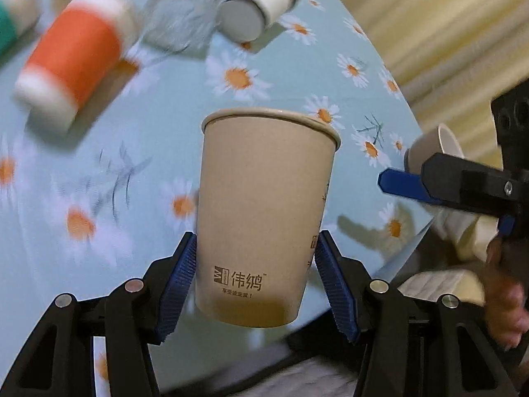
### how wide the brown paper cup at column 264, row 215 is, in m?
about 0.054 m

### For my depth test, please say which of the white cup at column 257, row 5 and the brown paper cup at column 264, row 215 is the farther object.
the white cup

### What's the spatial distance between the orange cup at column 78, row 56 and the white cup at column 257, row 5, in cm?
about 17.5 cm

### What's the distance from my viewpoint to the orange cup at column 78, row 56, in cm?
about 11.7 cm

